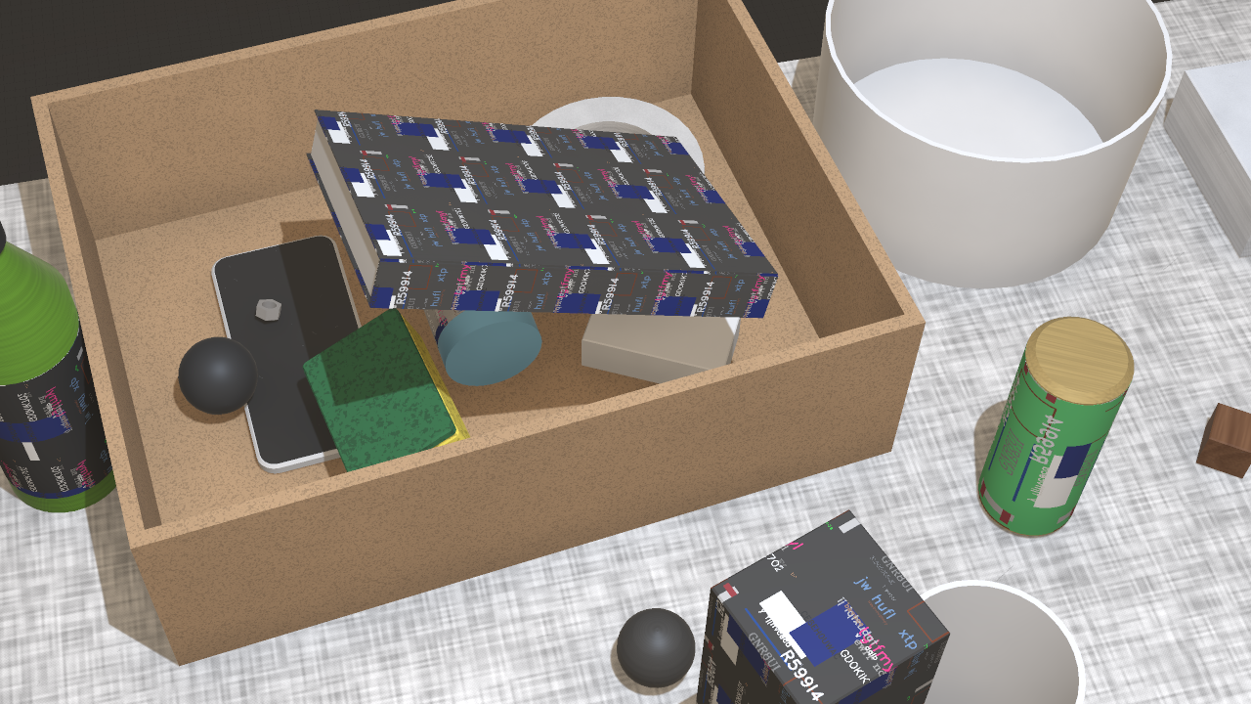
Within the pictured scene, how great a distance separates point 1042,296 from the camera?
104.3cm

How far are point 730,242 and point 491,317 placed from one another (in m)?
0.148

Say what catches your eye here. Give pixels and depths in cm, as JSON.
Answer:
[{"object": "ball", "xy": [656, 647], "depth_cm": 86.0}, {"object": "block", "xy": [658, 344], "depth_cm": 98.0}]

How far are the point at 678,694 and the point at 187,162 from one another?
1.398ft

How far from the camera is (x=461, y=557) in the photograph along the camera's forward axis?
2.962 feet

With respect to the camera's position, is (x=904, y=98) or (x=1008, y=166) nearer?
(x=1008, y=166)

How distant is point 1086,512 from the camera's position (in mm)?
955

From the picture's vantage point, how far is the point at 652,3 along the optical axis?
1.055 meters

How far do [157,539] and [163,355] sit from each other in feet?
0.743

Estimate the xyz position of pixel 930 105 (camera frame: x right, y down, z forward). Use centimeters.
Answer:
(19.8, -16.0, 112.9)

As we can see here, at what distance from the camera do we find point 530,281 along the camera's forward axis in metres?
0.817

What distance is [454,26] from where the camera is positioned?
39.94 inches

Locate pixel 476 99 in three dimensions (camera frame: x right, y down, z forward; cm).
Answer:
(-9.1, -15.5, 106.7)

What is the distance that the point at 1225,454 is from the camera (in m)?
0.959

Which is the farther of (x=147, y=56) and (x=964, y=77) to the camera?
(x=147, y=56)

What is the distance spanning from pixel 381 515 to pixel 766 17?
1.763m

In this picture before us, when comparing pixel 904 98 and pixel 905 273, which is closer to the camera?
pixel 905 273

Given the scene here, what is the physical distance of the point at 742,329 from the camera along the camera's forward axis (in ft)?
3.348
